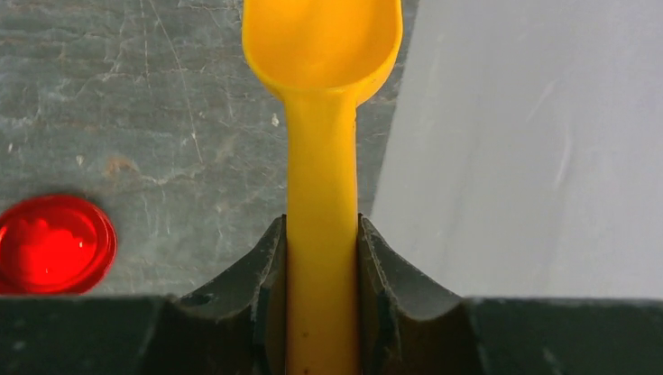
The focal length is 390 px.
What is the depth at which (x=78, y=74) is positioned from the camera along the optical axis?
22.5cm

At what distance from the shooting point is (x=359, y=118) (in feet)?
1.281

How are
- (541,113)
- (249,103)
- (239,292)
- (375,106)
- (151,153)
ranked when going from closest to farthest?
(239,292) < (151,153) < (249,103) < (541,113) < (375,106)

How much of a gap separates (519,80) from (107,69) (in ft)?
1.144

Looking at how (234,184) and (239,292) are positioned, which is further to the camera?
(234,184)

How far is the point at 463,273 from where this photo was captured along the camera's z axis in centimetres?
38.1

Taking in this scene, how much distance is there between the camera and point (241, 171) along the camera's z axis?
1.015 ft

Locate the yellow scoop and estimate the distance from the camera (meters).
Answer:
(323, 18), 0.146 meters

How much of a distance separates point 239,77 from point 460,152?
23.6cm

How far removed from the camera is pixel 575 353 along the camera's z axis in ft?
0.104

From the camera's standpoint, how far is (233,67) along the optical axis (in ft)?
0.952

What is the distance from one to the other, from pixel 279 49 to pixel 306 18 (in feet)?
0.053

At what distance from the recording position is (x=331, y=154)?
125mm

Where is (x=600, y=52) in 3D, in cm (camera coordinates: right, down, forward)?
(23.0, -11.5, 33.0)

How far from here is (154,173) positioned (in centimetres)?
26.4

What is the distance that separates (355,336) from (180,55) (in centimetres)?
22.9

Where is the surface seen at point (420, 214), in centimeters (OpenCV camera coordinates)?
(9.7, 2.9, 42.5)

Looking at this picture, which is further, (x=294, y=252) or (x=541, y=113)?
(x=541, y=113)
